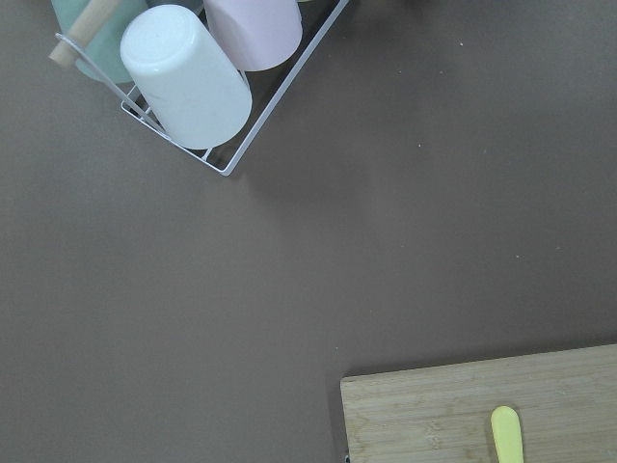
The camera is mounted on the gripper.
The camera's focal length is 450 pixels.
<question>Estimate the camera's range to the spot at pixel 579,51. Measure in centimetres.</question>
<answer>42.1</answer>
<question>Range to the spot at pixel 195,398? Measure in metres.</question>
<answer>0.406</answer>
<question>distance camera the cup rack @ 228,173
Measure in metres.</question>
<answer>0.432</answer>
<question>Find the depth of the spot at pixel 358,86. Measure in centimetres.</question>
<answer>43.7</answer>
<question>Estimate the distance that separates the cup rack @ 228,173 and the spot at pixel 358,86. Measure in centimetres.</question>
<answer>15.2</answer>
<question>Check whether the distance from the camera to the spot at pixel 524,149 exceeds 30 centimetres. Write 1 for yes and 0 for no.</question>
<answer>1</answer>
